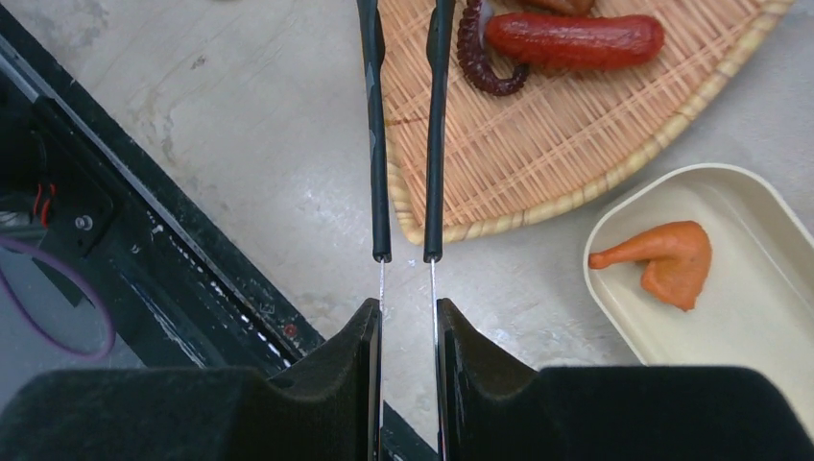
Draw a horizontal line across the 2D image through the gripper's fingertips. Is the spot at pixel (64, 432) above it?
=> No.
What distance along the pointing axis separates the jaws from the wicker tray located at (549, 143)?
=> Estimated 137 mm.
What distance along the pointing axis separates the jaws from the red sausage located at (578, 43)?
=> Estimated 149 mm.
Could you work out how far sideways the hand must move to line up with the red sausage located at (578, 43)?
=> Roughly 92 mm to the right for the red sausage located at (578, 43).
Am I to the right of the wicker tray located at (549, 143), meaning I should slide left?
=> No.
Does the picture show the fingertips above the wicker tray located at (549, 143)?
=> No.
